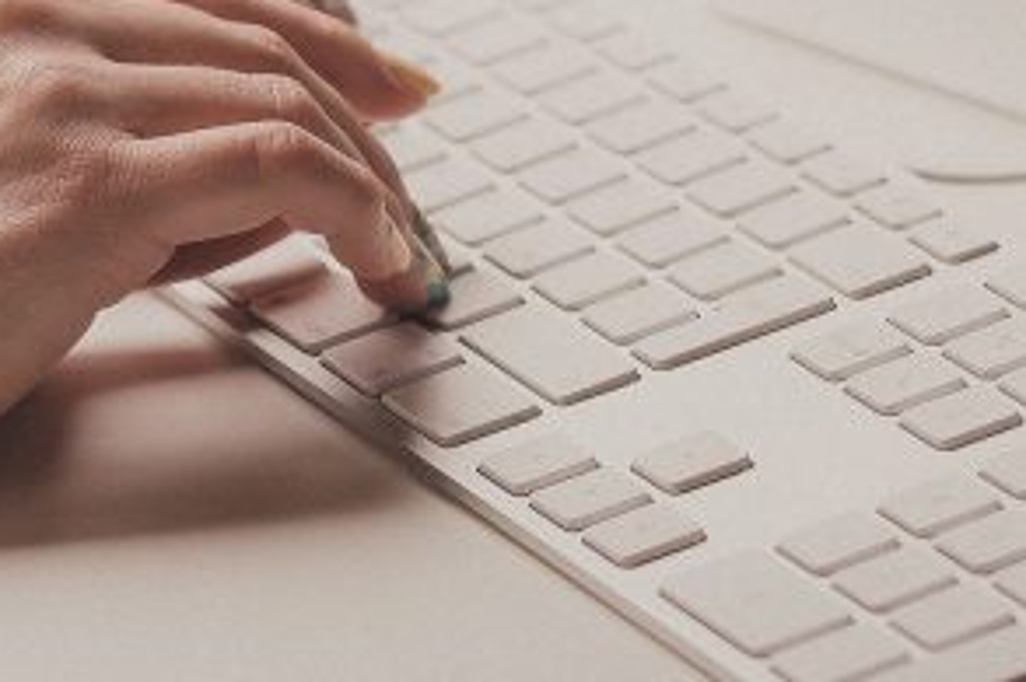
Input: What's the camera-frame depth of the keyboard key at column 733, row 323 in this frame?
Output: In this image, the depth of the keyboard key at column 733, row 323 is roughly 34.7 inches.
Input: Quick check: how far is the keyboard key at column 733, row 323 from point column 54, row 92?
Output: The direct distance between the keyboard key at column 733, row 323 and point column 54, row 92 works out to 4.2 inches.
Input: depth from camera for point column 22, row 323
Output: Measured from the camera, point column 22, row 323 is 33.7 inches away.
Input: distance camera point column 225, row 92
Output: Relative to the camera, point column 225, row 92 sits at a depth of 34.7 inches.
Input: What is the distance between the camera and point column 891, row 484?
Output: The estimated depth of point column 891, row 484 from the camera is 33.0 inches.
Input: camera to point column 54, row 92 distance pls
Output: The image puts point column 54, row 92 at a depth of 34.2 inches.
